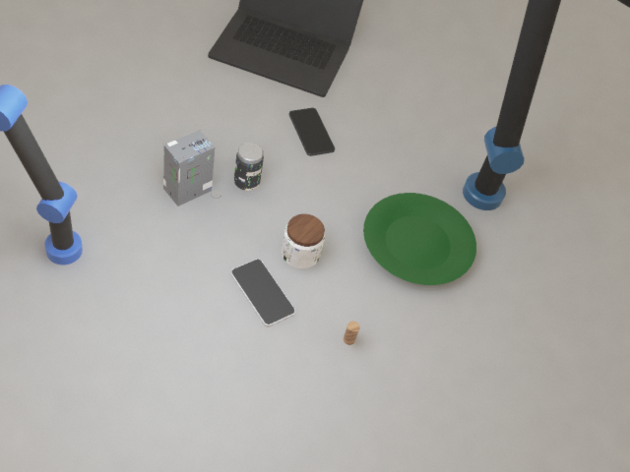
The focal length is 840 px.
**Question:** How far off is the box at 188,167 from the jar at 248,166 (meters)?
**Answer:** My estimate is 0.14 m.

**Question:** I'm curious how wide the phone at 311,132 is. I need it in meters.
**Answer:** Around 0.07 m across.

**Question:** how long the jar at 248,166 in real life
I need it in meters.
**Answer:** 0.11 m.

**Question:** open gripper how much for the jar at 248,166 (meters)?
**Answer:** 0.06 m

**Question:** width of the box at 188,167 (meters)?
**Answer:** Approximately 0.11 m.

**Question:** Need depth of the jar at 248,166 from the camera. I need it in meters.
**Answer:** Approximately 1.89 m.

**Question:** The phone at 311,132 or the box at 188,167: which one is farther away from the camera?
**Answer:** It's the phone.

